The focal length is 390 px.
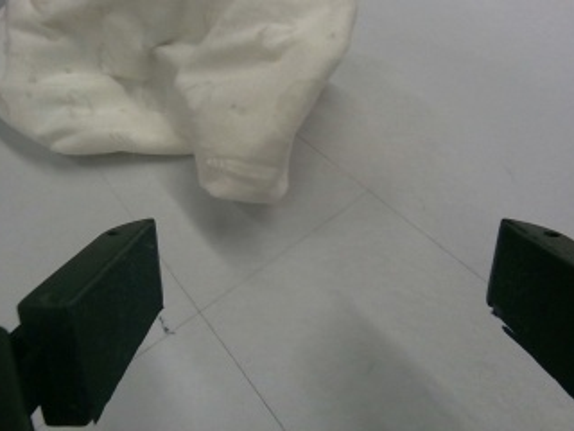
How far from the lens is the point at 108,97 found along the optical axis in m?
0.206

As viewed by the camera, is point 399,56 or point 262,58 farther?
point 399,56

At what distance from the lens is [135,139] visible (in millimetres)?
200

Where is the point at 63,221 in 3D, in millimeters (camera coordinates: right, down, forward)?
(-104, 3, 180)

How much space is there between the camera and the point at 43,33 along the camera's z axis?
0.199 meters

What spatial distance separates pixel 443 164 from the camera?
0.191m

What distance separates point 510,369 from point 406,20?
23.7 cm

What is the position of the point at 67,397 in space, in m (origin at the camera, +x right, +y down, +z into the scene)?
(-0.034, 0.028, 0.060)

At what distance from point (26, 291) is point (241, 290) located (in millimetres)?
89

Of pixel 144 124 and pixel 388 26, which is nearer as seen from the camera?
pixel 144 124

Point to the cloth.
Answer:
[169, 76]

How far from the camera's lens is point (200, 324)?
148 mm

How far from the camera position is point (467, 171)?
0.188m

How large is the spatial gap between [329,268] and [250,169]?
51 millimetres

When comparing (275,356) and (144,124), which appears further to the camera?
(144,124)

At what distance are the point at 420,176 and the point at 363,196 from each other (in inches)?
1.21

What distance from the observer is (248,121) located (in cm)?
14.4

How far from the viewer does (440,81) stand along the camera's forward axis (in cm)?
23.0
